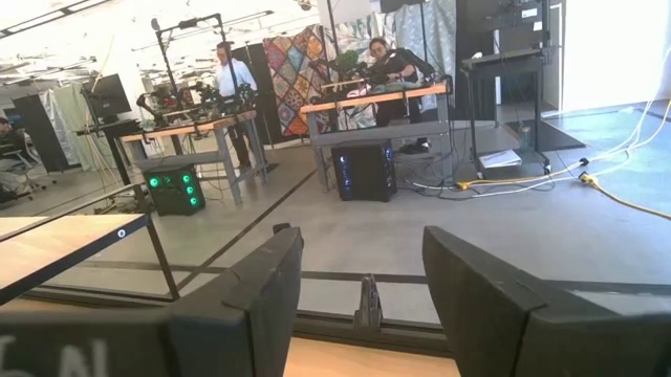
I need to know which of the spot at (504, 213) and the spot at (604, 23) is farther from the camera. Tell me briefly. The spot at (604, 23), it's more distant.
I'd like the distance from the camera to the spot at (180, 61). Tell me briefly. Roughly 3.51 meters from the viewpoint.
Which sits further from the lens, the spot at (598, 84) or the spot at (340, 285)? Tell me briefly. The spot at (598, 84) is further away.
